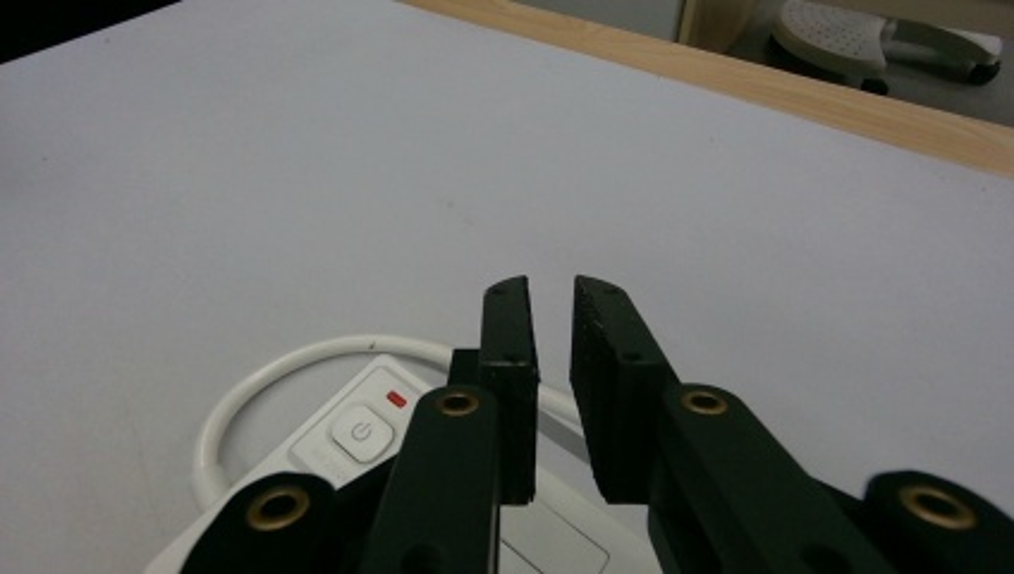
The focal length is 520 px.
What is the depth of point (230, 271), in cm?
23.0
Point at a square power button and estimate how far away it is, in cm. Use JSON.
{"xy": [359, 431], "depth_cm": 15.0}
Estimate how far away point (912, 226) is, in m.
0.24
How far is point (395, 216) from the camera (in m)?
0.25
